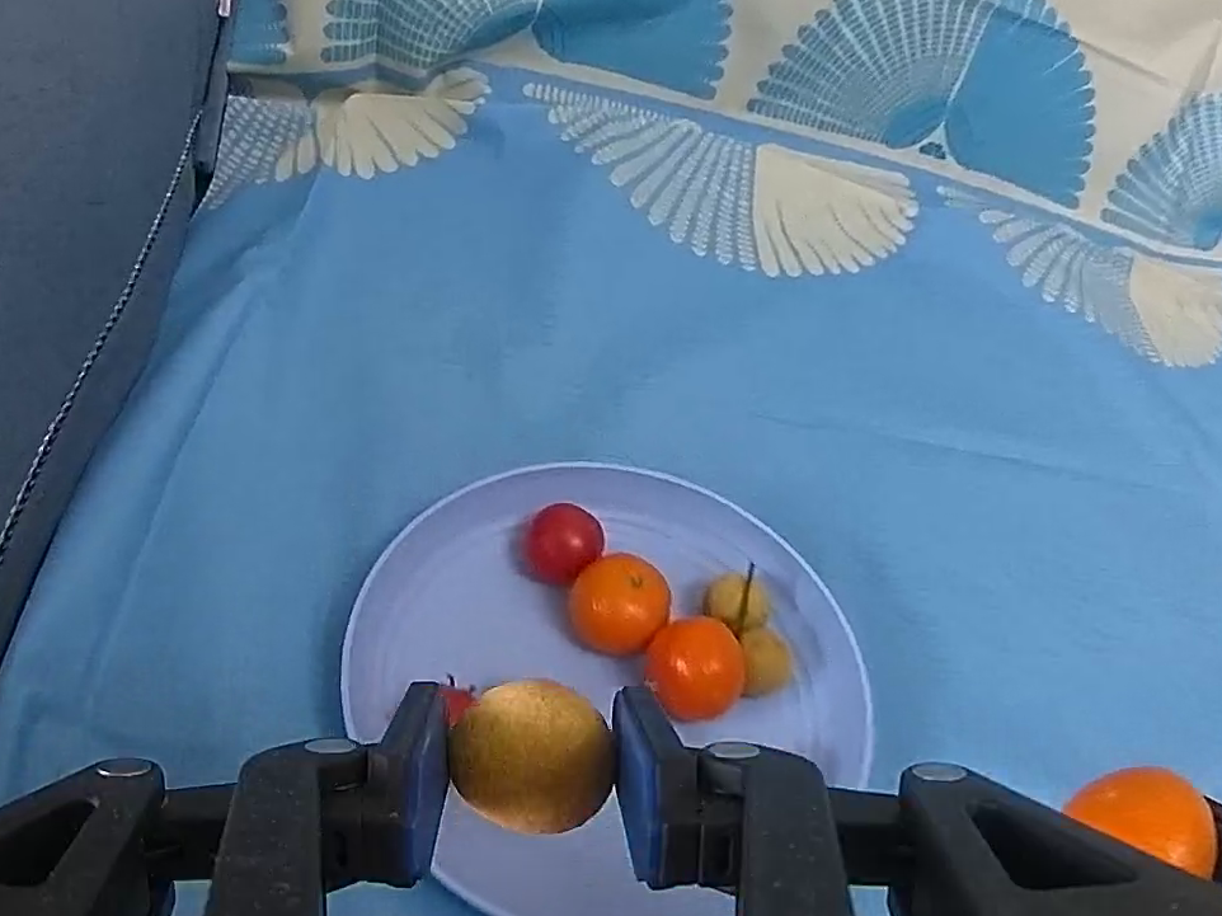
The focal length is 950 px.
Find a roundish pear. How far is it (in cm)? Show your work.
Pixel: (531, 755)
Endpoints: (522, 680), (538, 834)
Span in pixels = √((538 − 522)² + (834 − 680)²) = 155 px
True span ≈ 2.3 cm
Depth = focal length × true span / span in pixels = 950 × 2.3 / 155 = 14.1 cm
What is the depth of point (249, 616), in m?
0.333
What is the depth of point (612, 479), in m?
0.386
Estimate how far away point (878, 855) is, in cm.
9.5
